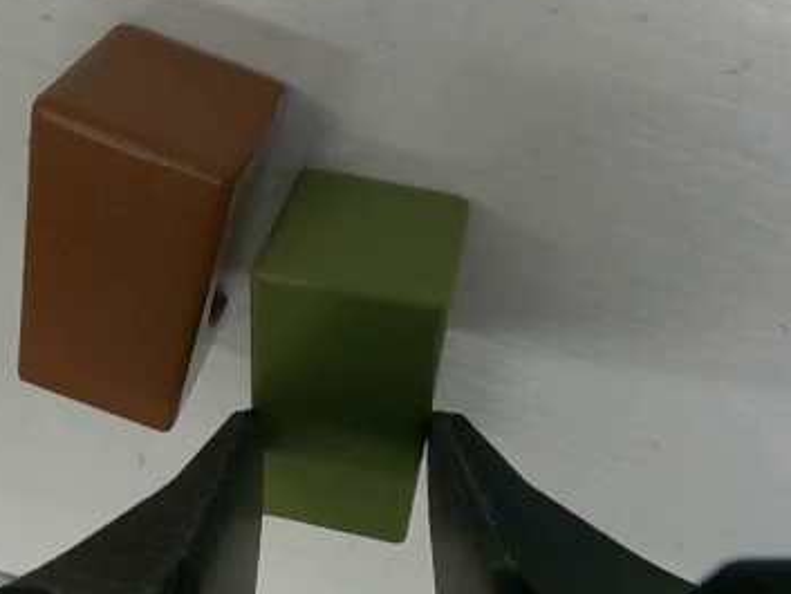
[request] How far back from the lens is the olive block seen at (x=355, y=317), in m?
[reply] 0.129
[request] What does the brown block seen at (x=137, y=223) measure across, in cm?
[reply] 3.1
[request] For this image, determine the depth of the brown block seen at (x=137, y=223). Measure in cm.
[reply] 13.0
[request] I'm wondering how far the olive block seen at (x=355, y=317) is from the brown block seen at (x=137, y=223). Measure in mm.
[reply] 35
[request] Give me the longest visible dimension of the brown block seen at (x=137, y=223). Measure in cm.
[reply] 6.5
